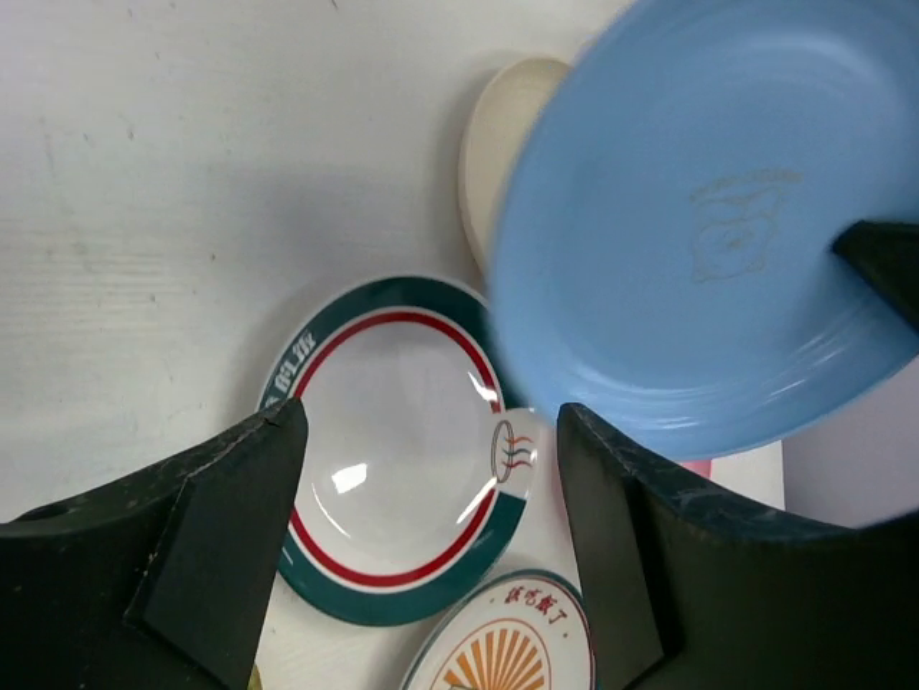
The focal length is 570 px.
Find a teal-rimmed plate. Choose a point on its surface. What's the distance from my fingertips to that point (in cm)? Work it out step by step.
Where the fingertips would meet: pixel (428, 414), depth ≈ 14.9 cm
Teal-rimmed plate: pixel (422, 452), depth ≈ 35.2 cm
Ahead = object depth − fingertip depth = 35.2 − 14.9 = 20.3 cm
Right of the fingertips ≈ -1.1 cm
Down from the fingertips ≈ 4.6 cm
Total distance = √(ahead² + right² + down²) = √(20.3² + (-1.1)² + 4.6²) = 20.8 cm
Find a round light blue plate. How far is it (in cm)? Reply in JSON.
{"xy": [671, 293], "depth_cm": 21.7}
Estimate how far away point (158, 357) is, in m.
0.26
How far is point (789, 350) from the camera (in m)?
0.24
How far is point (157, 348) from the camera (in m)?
0.26
